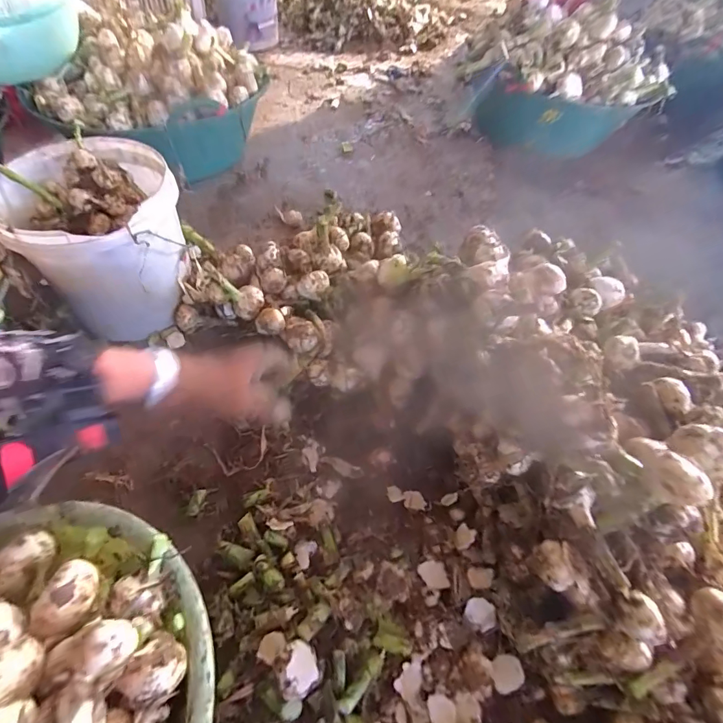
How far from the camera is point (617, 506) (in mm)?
429

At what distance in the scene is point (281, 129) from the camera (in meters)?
1.174

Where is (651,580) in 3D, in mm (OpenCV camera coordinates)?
(276, 210, 410)

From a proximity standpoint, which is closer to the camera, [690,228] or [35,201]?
[35,201]

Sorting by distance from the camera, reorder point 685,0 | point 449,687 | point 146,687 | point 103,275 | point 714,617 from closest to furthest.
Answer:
point 146,687 < point 714,617 < point 449,687 < point 103,275 < point 685,0

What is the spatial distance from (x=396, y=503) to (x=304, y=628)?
0.625 feet

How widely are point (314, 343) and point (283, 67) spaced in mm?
1262

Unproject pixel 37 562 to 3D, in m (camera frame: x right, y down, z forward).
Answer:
(-0.317, 0.195, 0.386)

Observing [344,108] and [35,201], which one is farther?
[344,108]

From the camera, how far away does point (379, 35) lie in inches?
61.33

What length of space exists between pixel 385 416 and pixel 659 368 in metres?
0.395

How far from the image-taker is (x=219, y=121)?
88.8cm

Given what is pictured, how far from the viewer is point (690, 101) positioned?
1.282 metres

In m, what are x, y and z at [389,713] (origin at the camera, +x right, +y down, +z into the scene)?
(0.027, 0.365, 0.431)

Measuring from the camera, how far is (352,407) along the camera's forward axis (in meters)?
0.651

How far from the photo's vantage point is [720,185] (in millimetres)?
1159

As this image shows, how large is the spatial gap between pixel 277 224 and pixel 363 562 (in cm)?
73.0

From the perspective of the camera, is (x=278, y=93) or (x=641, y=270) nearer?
(x=641, y=270)

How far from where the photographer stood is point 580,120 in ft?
3.518

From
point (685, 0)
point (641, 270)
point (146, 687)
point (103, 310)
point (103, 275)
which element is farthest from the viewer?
point (685, 0)

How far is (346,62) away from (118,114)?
95.7 cm

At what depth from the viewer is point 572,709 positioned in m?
0.434

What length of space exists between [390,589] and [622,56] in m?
1.354
